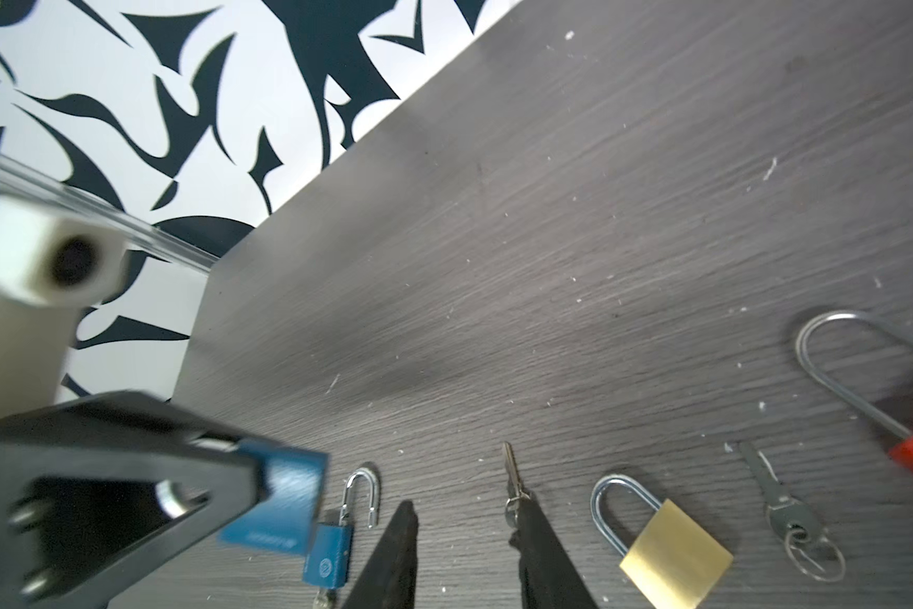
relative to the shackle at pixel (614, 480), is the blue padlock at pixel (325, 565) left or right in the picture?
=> left
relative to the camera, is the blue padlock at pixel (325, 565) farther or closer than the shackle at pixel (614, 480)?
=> farther
